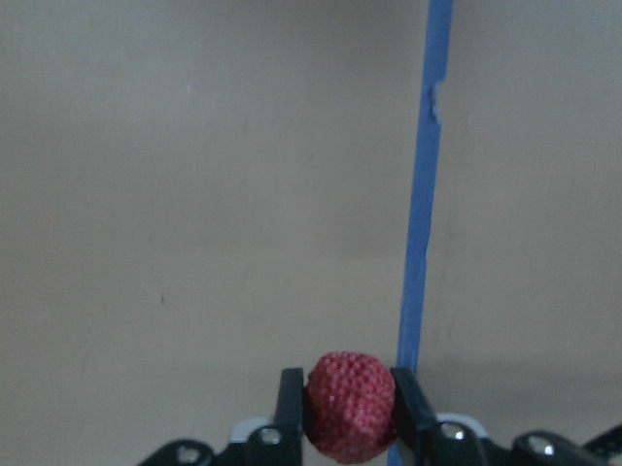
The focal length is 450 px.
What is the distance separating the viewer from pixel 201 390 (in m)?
0.20

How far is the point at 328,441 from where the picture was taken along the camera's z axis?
0.13 m

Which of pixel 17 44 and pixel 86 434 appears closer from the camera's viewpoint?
pixel 17 44

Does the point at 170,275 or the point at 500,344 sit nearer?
the point at 170,275

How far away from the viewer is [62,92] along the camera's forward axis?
178 millimetres

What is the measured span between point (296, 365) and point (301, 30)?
0.14 metres

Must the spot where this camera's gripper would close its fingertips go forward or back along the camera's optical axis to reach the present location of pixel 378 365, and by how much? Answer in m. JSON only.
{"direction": "back", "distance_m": 0.024}

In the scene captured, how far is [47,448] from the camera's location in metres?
0.20

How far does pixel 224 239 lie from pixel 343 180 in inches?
2.25

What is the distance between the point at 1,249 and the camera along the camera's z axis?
0.605 ft

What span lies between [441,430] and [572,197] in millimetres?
144

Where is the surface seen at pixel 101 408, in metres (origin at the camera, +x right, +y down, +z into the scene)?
(-0.093, 0.077, 0.198)

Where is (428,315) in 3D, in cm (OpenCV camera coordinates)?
(5.3, 3.7, 20.8)

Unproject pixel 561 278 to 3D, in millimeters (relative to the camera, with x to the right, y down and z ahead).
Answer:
(117, 21, 212)

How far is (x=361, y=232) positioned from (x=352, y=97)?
0.190 feet

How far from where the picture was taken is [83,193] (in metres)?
0.18

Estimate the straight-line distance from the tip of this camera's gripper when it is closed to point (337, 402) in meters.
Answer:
0.03

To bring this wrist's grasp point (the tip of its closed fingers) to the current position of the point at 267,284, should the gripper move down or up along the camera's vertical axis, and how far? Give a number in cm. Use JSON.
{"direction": "up", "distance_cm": 3.6}

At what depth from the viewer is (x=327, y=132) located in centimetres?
19.2

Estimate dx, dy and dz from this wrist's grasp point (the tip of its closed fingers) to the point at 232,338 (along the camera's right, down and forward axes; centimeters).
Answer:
(-4.7, -1.2, 4.0)

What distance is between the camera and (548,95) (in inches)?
7.86

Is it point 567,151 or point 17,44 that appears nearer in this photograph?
point 17,44

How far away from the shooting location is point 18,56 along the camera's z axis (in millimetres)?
175

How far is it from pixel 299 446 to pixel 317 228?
0.10 meters

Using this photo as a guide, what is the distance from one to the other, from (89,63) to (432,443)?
18.0 centimetres
